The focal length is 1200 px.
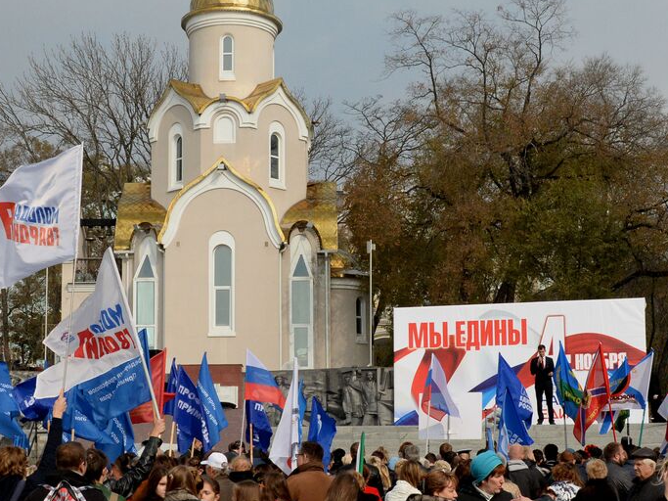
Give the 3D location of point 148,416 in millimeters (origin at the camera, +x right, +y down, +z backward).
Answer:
(-2484, 2218, -16009)

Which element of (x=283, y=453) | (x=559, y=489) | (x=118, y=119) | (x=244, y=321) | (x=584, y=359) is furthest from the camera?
(x=118, y=119)

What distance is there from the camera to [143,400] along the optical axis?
1203 centimetres

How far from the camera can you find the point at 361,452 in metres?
16.0

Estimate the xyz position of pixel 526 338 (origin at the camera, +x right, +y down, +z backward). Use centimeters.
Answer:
(480, 218, -2956)

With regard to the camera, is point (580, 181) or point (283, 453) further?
point (580, 181)

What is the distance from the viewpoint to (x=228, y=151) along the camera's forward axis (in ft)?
131

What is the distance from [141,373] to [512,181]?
1206 inches

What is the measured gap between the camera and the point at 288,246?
38812 millimetres

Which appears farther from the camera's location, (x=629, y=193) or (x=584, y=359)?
(x=629, y=193)

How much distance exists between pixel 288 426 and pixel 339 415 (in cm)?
1905

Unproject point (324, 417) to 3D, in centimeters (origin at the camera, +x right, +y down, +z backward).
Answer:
(-13, 226, -1612)

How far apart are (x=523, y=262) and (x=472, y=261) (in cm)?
167

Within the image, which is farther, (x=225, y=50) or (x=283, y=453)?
(x=225, y=50)

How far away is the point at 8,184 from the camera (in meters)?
11.5

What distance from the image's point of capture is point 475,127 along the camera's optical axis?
135 ft

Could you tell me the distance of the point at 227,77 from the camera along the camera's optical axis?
135 feet

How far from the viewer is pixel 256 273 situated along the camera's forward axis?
126 feet

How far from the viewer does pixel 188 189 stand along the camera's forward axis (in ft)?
127

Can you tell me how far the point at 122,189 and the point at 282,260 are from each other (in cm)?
1055

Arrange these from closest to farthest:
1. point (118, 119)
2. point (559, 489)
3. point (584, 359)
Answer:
point (559, 489) < point (584, 359) < point (118, 119)

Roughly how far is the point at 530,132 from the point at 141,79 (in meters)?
16.9

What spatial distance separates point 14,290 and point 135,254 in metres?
16.1
